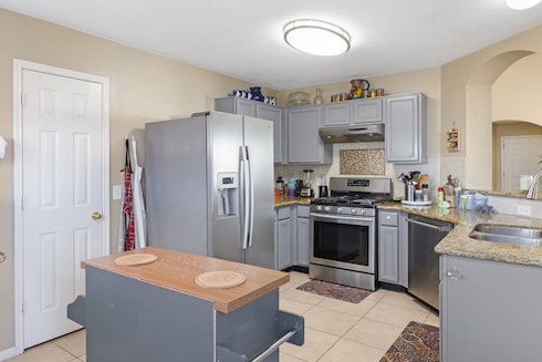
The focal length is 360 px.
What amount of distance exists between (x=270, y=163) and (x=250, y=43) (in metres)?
1.17

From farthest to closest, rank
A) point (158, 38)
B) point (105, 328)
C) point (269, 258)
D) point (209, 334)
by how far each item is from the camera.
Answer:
point (269, 258)
point (158, 38)
point (105, 328)
point (209, 334)

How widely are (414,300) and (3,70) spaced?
4.14 metres

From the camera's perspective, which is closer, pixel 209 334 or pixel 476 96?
pixel 209 334

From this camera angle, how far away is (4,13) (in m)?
2.44

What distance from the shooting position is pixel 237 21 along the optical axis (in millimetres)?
2796

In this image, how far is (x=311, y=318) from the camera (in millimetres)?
3319

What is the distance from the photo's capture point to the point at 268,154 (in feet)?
11.9

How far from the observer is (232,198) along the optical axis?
3196mm

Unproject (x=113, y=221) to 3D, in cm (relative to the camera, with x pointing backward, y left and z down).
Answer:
(-320, 144, 37)

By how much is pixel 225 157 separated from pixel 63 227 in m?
1.43

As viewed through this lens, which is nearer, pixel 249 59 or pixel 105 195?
pixel 105 195

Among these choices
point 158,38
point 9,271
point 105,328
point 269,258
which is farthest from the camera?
point 269,258

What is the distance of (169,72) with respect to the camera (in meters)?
3.69

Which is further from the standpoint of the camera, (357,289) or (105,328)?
(357,289)

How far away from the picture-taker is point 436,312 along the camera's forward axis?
11.3ft

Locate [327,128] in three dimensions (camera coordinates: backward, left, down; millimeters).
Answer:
(-4622, -724, -672)

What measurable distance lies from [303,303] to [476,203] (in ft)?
6.34

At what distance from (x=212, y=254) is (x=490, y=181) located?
2956 mm

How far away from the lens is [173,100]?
12.2ft

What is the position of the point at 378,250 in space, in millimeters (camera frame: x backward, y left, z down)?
(-4026, -1174, 760)

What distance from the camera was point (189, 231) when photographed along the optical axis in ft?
10.0

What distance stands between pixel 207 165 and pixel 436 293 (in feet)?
7.70
